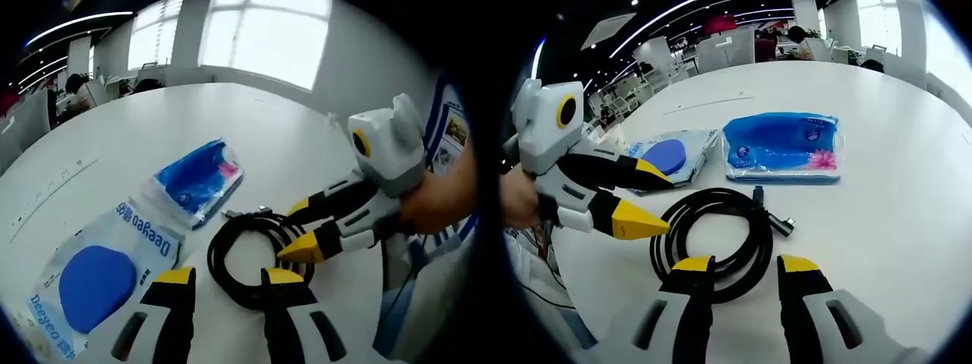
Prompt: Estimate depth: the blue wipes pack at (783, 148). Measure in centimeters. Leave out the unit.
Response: 18.0

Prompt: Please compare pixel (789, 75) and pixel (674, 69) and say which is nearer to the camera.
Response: pixel (789, 75)

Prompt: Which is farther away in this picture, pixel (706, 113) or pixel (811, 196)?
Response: pixel (706, 113)

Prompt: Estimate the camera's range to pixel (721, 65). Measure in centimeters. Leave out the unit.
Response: 88.2

